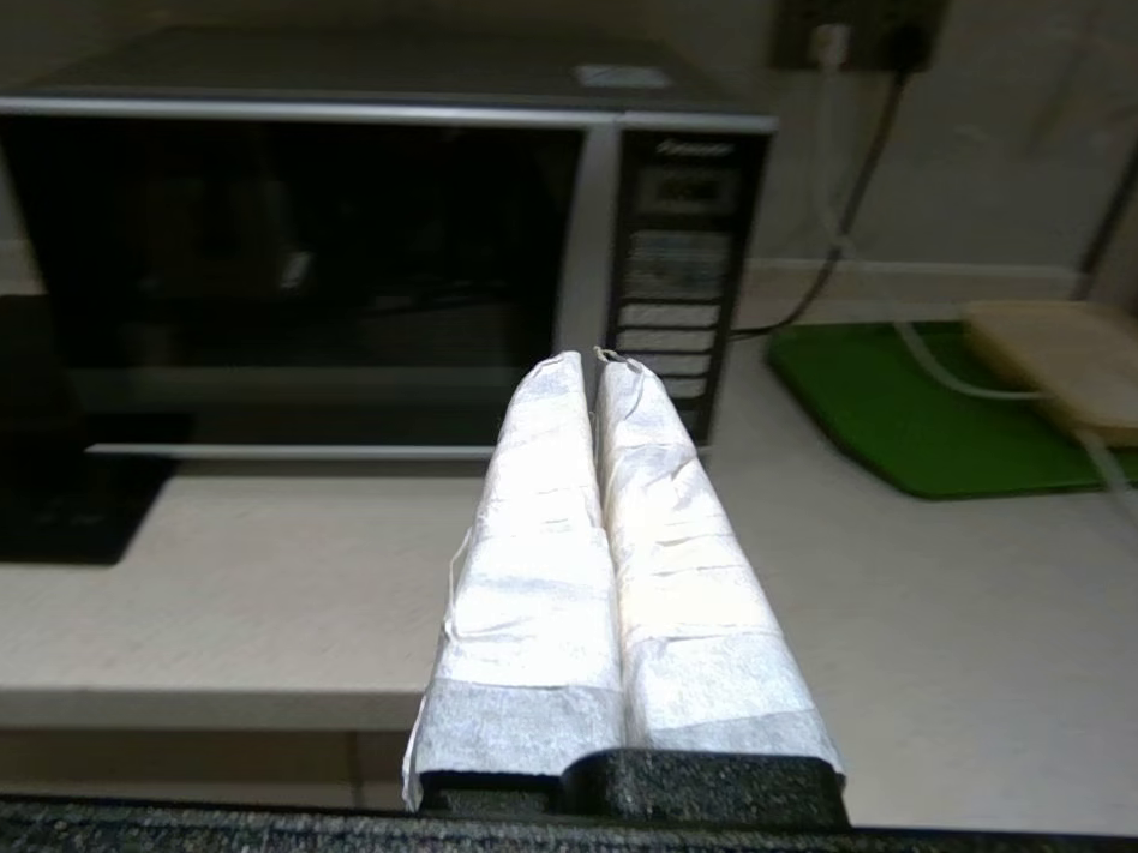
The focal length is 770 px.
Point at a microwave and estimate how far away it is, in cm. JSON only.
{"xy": [347, 218], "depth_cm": 49.8}
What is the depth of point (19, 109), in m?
0.45
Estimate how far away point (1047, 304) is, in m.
0.84
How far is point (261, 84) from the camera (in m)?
0.49
